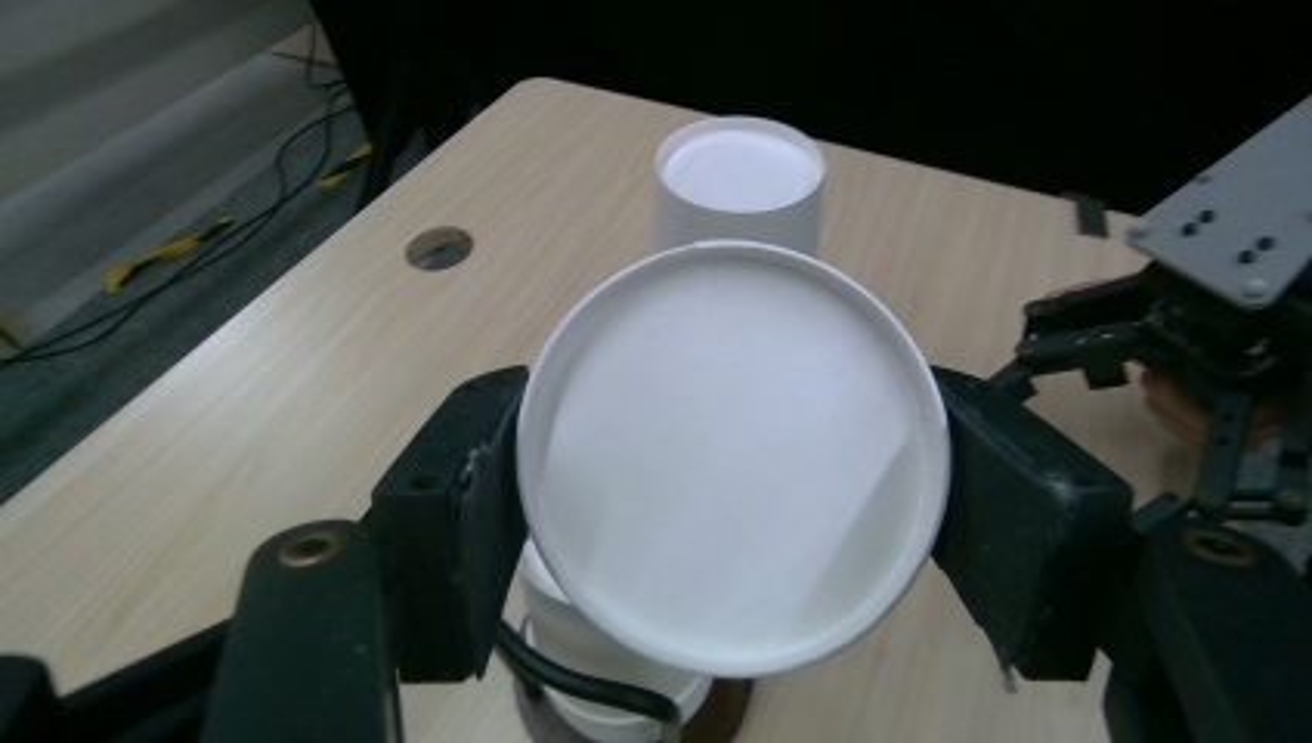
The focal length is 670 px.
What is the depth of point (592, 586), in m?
0.085
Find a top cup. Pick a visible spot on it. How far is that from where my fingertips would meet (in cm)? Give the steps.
Where the fingertips would meet: pixel (713, 416), depth ≈ 11.4 cm
Top cup: pixel (741, 165), depth ≈ 21.2 cm
Forward = object depth − fingertip depth = 21.2 − 11.4 = 9.8 cm
Right of the fingertips ≈ 1.7 cm
Down from the fingertips ≈ -7.3 cm
Distance = √(forward² + right² + down²) = √(9.8² + 1.7² + (-7.3)²) = 12.3 cm
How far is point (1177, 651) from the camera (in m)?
0.055
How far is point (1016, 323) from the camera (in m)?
0.434
